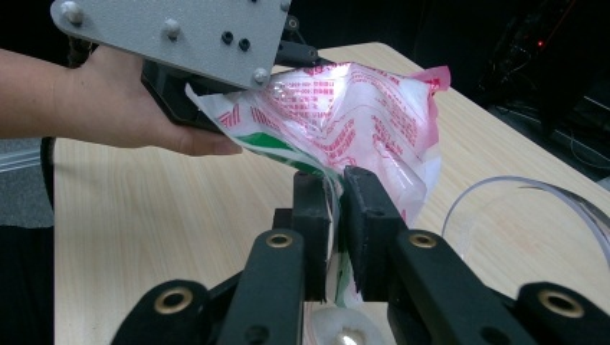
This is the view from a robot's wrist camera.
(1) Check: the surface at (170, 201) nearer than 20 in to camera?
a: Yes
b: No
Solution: a
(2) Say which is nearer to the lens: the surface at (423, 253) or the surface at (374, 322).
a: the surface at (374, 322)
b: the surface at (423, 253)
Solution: b
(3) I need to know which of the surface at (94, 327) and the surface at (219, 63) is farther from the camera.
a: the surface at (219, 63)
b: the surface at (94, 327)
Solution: b
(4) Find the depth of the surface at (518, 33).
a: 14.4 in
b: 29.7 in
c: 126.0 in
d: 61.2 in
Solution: d
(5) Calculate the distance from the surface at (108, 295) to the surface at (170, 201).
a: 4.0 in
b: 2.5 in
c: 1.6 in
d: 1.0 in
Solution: a
